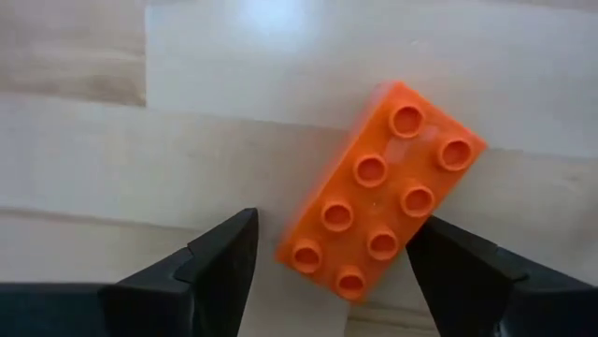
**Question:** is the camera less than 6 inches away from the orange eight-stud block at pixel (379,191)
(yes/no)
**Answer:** yes

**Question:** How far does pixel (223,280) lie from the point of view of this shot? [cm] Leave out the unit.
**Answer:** 7.4

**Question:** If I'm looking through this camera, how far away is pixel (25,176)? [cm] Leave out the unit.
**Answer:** 11.2

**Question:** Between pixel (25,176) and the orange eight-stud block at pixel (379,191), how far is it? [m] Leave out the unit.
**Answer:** 0.128

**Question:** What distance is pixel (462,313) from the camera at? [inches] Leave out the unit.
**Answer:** 2.9

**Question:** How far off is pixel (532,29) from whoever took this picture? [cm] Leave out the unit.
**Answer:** 9.1

